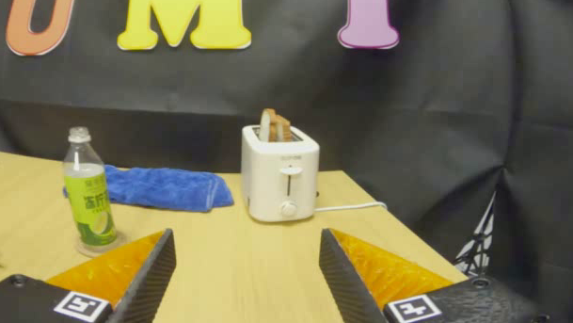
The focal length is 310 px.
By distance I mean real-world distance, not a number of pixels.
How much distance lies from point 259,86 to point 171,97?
244 mm

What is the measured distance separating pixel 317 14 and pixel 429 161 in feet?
1.86

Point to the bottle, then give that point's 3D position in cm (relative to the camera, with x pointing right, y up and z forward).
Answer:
(89, 205), at (-28.0, -8.3, 38.1)

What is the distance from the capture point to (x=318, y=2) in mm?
702

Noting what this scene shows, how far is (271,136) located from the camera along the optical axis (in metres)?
0.64

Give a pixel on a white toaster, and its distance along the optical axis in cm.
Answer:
(279,183), 56.2 cm

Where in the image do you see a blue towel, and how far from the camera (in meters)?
[162, 190], 0.662 meters

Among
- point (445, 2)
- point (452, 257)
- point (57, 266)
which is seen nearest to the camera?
point (57, 266)

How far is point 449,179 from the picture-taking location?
87.4 cm

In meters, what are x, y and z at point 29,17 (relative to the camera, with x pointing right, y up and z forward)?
(-0.850, 0.520, 0.655)

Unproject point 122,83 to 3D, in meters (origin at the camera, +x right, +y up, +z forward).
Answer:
(-0.461, 0.244, 0.762)

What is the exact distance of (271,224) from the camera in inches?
23.43

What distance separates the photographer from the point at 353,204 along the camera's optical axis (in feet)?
2.31

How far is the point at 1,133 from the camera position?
2.565 ft

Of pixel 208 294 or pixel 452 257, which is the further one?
pixel 452 257

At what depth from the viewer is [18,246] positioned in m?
0.35

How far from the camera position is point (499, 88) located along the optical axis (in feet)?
2.53

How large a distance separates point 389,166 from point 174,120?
62.3cm

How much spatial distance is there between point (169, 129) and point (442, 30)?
83.4 centimetres

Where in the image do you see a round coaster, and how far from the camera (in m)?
(88, 250), 0.399 m

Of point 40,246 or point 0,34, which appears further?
point 0,34
